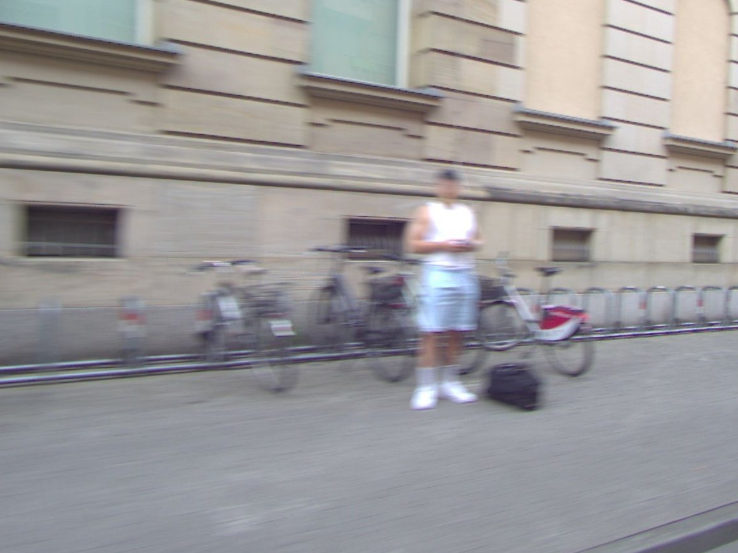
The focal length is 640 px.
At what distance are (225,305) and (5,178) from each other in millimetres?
2238

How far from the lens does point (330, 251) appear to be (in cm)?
729

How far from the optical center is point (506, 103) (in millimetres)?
8912

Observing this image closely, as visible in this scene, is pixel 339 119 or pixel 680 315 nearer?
pixel 339 119

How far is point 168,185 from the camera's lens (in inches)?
254

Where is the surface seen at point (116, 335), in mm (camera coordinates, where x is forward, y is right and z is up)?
(6068, -2381, -534)

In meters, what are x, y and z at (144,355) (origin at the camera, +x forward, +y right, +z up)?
(6.21, -2.16, -0.73)

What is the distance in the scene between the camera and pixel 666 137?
10.6 m

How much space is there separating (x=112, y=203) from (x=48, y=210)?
1.95 feet

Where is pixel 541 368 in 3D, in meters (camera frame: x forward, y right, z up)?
(6.62, 1.78, -0.91)

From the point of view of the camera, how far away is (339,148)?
25.4 feet

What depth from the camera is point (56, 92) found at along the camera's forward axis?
6.12m

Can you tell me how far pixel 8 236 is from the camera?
579 centimetres

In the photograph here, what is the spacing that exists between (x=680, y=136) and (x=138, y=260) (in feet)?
29.8

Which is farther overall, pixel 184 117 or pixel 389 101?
pixel 389 101

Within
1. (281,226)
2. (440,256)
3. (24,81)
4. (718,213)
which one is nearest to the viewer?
(440,256)

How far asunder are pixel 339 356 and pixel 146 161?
2706 millimetres

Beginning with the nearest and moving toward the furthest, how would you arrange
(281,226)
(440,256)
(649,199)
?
(440,256) < (281,226) < (649,199)

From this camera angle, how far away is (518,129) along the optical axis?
29.8 feet

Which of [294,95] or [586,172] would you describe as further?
[586,172]

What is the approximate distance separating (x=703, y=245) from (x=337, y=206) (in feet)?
24.7

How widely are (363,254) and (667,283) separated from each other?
578cm

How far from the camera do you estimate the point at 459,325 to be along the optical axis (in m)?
5.38
